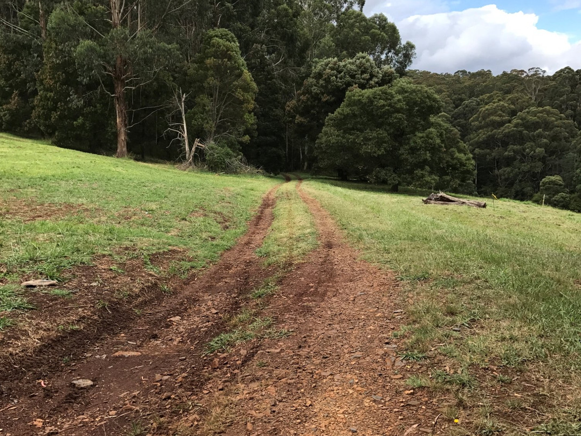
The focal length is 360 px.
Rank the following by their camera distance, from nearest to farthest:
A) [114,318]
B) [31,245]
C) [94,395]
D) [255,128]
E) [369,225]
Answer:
1. [94,395]
2. [114,318]
3. [31,245]
4. [369,225]
5. [255,128]

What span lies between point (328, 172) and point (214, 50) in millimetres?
20349

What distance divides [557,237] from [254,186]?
16045 mm

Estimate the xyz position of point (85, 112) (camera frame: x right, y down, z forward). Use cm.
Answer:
(-1785, -918, 3120)

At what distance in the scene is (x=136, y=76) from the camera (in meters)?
31.3

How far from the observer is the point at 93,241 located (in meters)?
7.11

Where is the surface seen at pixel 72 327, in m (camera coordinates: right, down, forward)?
(-2.72, 1.37, 4.47)

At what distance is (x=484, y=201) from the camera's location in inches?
893

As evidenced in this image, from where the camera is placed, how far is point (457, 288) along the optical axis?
503cm

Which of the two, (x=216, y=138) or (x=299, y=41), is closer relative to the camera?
(x=216, y=138)

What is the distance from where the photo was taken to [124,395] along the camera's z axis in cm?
344

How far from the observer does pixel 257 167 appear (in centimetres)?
4287

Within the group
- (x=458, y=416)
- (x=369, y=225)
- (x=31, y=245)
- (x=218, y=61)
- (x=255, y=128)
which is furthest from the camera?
(x=255, y=128)

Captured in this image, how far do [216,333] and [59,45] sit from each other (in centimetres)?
3275

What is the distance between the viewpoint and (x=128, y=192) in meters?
13.3

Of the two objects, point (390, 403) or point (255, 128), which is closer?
point (390, 403)

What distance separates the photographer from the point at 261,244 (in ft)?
30.0

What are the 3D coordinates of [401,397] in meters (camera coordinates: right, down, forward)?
(0.95, 1.54, 3.07)

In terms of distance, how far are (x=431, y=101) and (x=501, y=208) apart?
39.3ft

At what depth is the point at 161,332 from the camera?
479 cm

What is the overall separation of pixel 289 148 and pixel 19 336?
51473 millimetres

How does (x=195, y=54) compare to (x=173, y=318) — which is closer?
(x=173, y=318)

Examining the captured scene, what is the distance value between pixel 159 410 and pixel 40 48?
133ft
